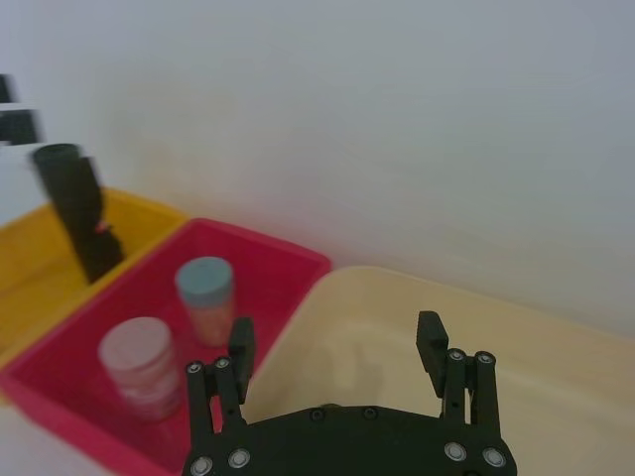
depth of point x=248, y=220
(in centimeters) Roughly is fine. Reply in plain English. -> In camera coordinates, point x=248, y=220 has a depth of 50 cm.
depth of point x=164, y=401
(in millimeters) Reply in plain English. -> Seen from the camera, point x=164, y=401 lies at a depth of 317 mm.
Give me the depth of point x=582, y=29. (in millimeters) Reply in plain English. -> The range from the camera to point x=582, y=29 is 245 mm.
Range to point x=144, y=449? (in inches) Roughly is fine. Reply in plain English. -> The distance from the camera to point x=144, y=449 is 12 in.
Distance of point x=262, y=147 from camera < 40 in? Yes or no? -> yes
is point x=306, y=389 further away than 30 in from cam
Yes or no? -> no
